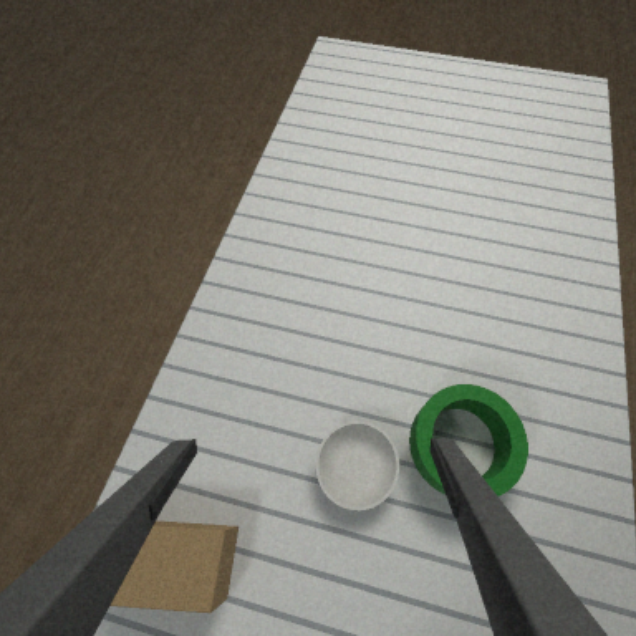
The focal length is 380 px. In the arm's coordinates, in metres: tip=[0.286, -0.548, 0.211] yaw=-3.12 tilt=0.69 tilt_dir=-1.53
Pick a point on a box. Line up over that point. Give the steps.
Box: pixel (181, 568)
Where the gripper would land if it went straight down: (338, 475)
Offset right in the picture ≈ -0.134 m
Offset up in the picture ≈ -0.073 m
Picture right, in the arm's axes = (cos(yaw), sin(yaw)) = (cos(-3.12), sin(-3.12)) = (-1.000, -0.022)
Picture up, in the arm's axes = (-sin(yaw), cos(yaw)) = (0.022, -1.000)
Move = offset right * picture right + offset up * picture up = -0.134 * (-1.000, -0.022) + (-0.073) * (0.022, -1.000) = (0.132, 0.076) m
New position = tip + move = (0.286, -0.548) + (0.132, 0.076) = (0.418, -0.472) m
Distance to move = sqrt(0.132^2 + 0.076^2) = 0.152 m
Lined up before moving (within 0.02 m)? 0.152 >= 0.02, so no
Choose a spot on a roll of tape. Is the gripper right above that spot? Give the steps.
Roll of tape: pixel (496, 423)
Where the gripper would land if it went straight down: (338, 475)
Offset right in the picture ≈ 0.164 m
Offset up in the picture ≈ 0.048 m
Picture right, in the arm's axes = (cos(yaw), sin(yaw)) = (cos(-3.12), sin(-3.12)) = (-1.000, -0.022)
Picture up, in the arm's axes = (-sin(yaw), cos(yaw)) = (0.022, -1.000)
Move = offset right * picture right + offset up * picture up = 0.164 * (-1.000, -0.022) + 0.048 * (0.022, -1.000) = (-0.163, -0.052) m
New position = tip + move = (0.286, -0.548) + (-0.163, -0.052) = (0.123, -0.600) m
Distance to move = sqrt((-0.163)^2 + (-0.052)^2) = 0.171 m
Lined up (within 0.02 m)? 0.171 >= 0.02, so no
